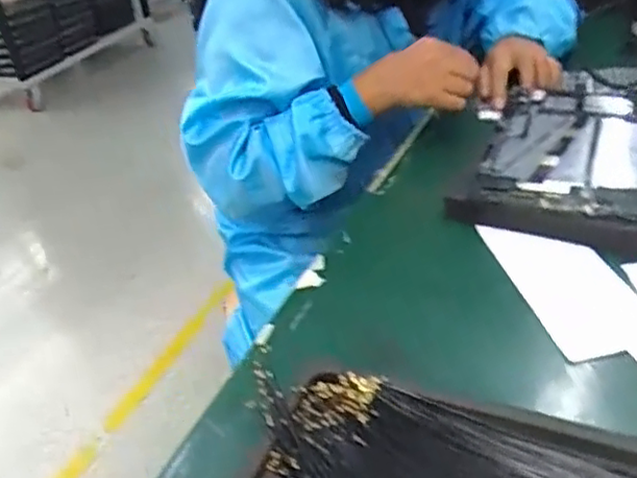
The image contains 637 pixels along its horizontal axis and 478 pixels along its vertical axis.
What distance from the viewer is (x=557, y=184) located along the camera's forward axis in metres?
0.549

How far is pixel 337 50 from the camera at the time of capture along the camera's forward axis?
27.92 inches

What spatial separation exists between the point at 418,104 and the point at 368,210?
0.169 metres

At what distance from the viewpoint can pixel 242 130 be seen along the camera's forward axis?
0.682m

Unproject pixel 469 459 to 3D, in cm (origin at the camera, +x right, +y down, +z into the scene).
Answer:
(7.6, 11.0, 33.4)

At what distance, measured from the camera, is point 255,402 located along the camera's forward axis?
14.80 inches

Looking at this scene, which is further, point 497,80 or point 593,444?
point 497,80

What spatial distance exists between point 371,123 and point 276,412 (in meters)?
0.399

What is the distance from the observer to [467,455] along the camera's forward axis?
13.25 inches

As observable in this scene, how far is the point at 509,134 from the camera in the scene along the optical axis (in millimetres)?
623

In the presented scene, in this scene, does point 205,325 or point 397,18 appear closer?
point 397,18

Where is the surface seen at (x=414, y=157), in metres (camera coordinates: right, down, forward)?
(0.097, -0.083, 0.677)

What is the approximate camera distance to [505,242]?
0.538 m

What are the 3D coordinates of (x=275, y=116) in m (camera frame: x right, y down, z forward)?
(-0.045, -0.128, 0.696)

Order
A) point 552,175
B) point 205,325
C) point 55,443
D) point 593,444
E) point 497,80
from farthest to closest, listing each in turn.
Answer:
1. point 205,325
2. point 55,443
3. point 497,80
4. point 552,175
5. point 593,444

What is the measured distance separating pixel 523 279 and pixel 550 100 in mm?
237

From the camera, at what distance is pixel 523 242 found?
53.0cm

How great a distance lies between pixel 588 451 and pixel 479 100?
0.480 m

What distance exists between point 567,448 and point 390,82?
439 millimetres

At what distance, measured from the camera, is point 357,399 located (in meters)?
0.377

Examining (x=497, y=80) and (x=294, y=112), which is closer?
(x=294, y=112)

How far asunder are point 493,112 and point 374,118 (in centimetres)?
14.7

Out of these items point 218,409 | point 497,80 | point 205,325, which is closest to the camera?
point 218,409
